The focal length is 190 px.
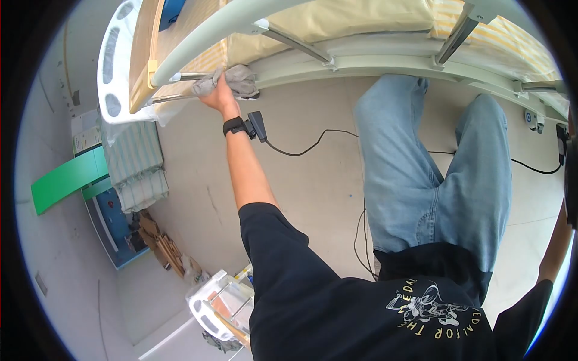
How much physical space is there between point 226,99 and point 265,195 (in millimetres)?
230

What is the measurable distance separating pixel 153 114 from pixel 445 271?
136.1cm

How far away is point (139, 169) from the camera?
1.949 m

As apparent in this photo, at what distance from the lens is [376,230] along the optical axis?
1.298ft

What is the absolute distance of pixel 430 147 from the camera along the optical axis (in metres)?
0.596

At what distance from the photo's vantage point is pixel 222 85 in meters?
0.350

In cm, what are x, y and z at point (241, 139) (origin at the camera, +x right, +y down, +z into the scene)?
(-10.8, -8.6, 34.2)

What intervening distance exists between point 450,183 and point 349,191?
662 mm

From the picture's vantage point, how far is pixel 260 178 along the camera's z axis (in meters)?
0.321

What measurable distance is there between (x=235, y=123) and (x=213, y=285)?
4.823 ft

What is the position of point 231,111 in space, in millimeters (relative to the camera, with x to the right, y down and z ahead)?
(-139, -152, 354)

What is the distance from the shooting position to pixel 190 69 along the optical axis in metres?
0.464

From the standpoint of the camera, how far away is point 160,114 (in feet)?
2.379

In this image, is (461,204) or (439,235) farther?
(439,235)

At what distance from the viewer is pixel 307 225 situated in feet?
3.930

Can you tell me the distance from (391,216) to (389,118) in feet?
0.671

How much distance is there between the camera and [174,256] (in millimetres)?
3876

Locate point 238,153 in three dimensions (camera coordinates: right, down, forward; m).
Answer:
(-0.107, -0.054, 0.323)

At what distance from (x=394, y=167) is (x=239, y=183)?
0.298 metres
